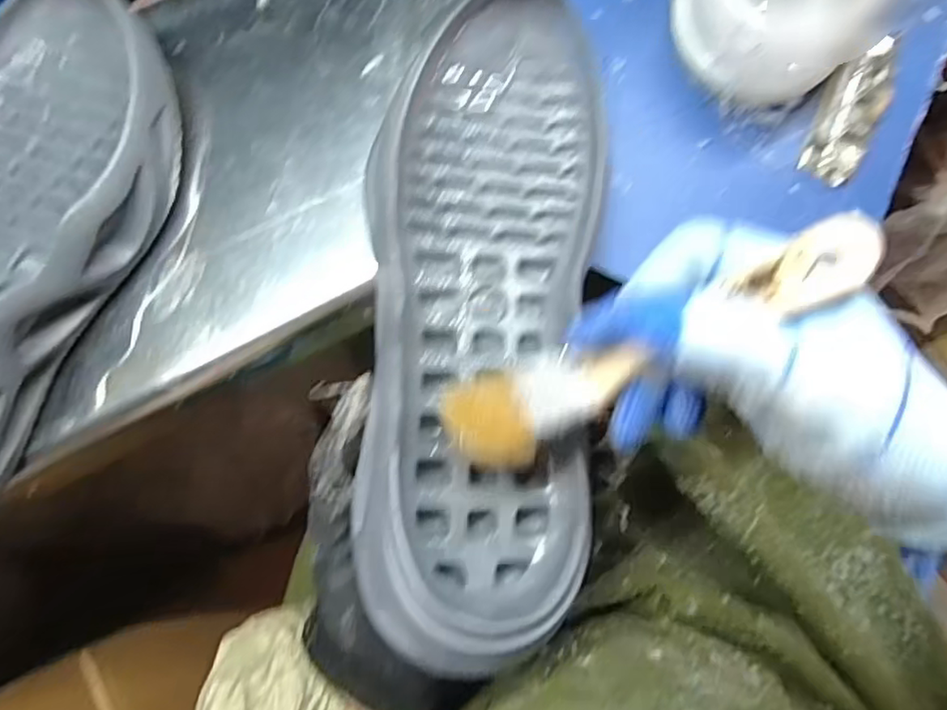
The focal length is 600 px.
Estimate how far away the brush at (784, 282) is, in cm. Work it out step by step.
Opposite edges: (451, 443), (883, 251)
Actual size parallel to the image plane ≈ 16.5 cm
Size in pixels = sqrt((883 - 451)^2 + (443 - 251)^2) = 473 px
Depth = focal length * actual size / size in pixels = 600 * 16.5 / 473 = 20.9 cm
